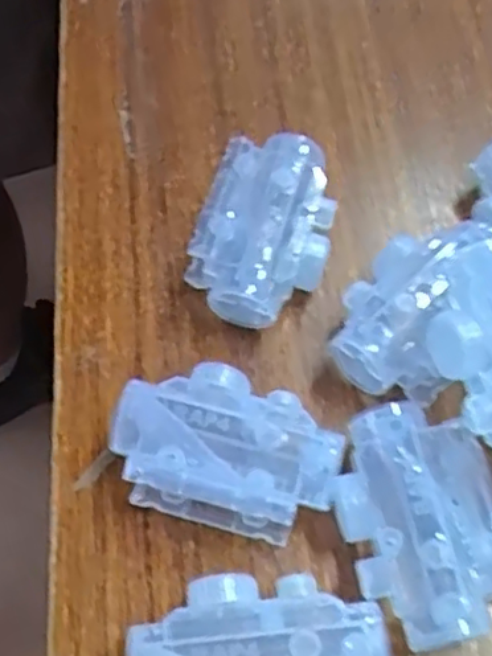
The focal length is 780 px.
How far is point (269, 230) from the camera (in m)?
0.265
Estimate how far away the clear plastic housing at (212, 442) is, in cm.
24.4
